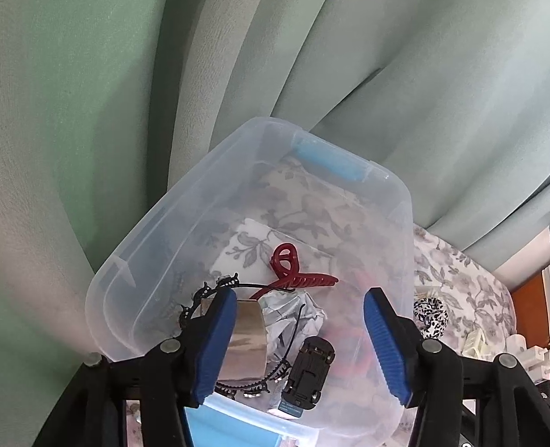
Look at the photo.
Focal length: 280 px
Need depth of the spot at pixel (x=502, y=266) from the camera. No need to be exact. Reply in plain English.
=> Measured from the camera, the spot at pixel (x=502, y=266) is 50 centimeters away.
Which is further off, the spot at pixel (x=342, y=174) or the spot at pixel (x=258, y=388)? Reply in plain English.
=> Between the spot at pixel (x=342, y=174) and the spot at pixel (x=258, y=388), the more distant from the lens is the spot at pixel (x=342, y=174).
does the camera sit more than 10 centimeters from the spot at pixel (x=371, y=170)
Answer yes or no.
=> yes
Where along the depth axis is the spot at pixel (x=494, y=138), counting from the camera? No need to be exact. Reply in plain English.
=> From the viewpoint of this photo, the spot at pixel (x=494, y=138) is 32 centimeters away.
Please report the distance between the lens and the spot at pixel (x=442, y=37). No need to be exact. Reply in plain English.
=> Looking through the camera, the spot at pixel (x=442, y=37) is about 24 centimeters away.
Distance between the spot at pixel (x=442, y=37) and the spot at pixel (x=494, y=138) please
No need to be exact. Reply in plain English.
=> The spot at pixel (x=494, y=138) lies at a distance from the spot at pixel (x=442, y=37) of about 19 centimeters.
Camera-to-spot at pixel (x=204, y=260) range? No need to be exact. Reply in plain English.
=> In camera coordinates, the spot at pixel (x=204, y=260) has a depth of 35 centimeters.
